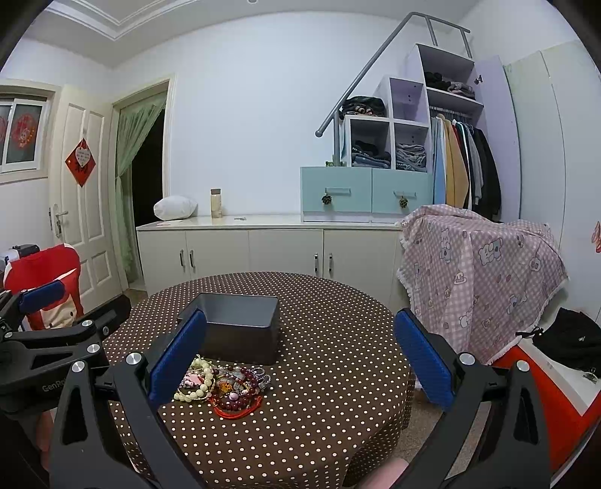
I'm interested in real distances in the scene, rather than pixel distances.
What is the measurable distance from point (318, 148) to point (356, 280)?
912 millimetres

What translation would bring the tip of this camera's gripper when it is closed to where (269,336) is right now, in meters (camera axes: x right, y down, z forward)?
(-0.041, 0.083, 0.159)

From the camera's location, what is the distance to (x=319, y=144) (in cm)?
147.3

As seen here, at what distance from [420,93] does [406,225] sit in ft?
2.83

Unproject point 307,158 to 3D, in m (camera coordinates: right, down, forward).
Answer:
(0.050, -0.585, 1.502)

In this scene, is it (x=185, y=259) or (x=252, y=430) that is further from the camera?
(x=185, y=259)

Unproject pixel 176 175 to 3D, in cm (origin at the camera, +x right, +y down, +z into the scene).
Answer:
(-97.0, -54.9, 158.8)

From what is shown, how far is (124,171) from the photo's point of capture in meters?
1.80

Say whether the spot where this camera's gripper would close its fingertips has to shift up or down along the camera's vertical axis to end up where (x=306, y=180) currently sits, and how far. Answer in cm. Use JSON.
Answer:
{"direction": "up", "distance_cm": 36.9}

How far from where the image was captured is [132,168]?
2.01 meters

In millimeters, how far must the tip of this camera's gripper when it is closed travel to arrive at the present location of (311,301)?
373

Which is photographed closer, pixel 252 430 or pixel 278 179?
pixel 252 430

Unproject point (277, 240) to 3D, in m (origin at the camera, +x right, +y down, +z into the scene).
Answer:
(-0.110, -0.026, 1.150)

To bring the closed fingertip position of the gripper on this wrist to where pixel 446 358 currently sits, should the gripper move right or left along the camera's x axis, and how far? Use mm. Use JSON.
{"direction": "right", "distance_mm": 54}

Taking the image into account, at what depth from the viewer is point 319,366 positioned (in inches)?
11.61

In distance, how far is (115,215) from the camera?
180.9cm

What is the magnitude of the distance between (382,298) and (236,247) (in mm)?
825

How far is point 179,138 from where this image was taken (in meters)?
1.52

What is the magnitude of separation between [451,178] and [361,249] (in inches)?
25.42

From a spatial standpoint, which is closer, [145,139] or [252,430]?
[252,430]

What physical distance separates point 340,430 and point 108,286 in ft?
7.92

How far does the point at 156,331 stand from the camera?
0.35 m

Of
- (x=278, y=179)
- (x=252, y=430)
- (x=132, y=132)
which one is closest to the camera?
(x=252, y=430)

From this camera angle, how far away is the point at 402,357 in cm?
29.1

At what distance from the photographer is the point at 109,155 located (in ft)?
5.26

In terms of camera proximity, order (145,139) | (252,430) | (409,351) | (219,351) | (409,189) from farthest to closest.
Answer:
1. (145,139)
2. (409,189)
3. (219,351)
4. (252,430)
5. (409,351)

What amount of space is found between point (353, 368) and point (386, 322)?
13.7cm
